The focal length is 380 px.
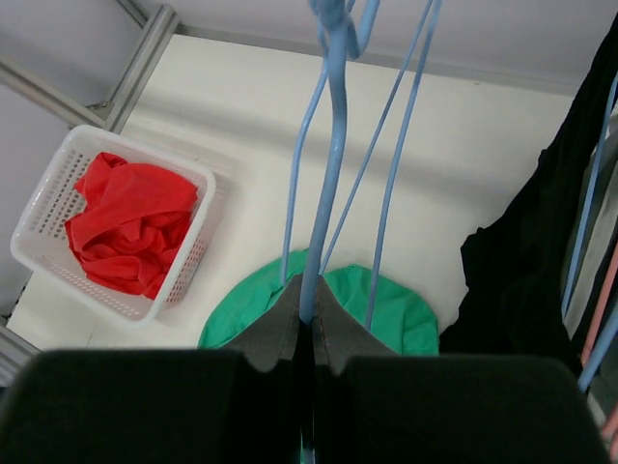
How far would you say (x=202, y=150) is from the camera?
2.363 feet

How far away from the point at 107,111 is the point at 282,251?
48.7 centimetres

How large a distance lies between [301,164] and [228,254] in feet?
0.655

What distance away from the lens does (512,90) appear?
0.583 m

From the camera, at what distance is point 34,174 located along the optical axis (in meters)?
0.755

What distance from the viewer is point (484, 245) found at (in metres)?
0.512

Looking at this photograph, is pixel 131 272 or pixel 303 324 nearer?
pixel 303 324

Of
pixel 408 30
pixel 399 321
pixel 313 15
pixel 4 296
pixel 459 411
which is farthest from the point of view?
pixel 4 296

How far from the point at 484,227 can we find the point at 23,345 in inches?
33.74

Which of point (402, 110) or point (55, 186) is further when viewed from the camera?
point (55, 186)

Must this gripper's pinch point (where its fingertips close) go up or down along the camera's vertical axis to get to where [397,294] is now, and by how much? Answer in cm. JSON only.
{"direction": "down", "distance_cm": 6.2}

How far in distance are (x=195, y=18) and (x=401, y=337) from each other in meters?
0.764

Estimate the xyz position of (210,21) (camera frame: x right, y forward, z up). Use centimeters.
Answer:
(-20.8, 78.3, 45.1)

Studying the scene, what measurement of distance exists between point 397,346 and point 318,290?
1.362ft

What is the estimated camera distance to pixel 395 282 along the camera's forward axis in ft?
1.825

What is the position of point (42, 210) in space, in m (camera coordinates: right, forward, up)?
(-0.485, 0.675, 0.048)

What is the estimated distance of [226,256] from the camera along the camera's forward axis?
64.7cm

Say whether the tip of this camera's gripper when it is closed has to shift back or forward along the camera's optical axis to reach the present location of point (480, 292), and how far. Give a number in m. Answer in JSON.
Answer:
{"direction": "forward", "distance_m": 0.348}

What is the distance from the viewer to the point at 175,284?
0.592 metres

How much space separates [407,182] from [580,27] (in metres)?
0.290

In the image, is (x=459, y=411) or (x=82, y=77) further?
(x=82, y=77)

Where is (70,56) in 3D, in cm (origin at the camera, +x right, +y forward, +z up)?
(-48.3, 75.0, 36.3)

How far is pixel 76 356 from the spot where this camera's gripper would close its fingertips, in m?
0.118

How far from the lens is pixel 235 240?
25.63 inches

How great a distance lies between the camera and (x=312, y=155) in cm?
65.1

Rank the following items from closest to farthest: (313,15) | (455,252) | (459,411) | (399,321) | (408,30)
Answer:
(459,411)
(399,321)
(455,252)
(408,30)
(313,15)

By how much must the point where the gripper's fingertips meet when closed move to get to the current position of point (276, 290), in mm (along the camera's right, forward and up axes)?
(-50, 433, -65)
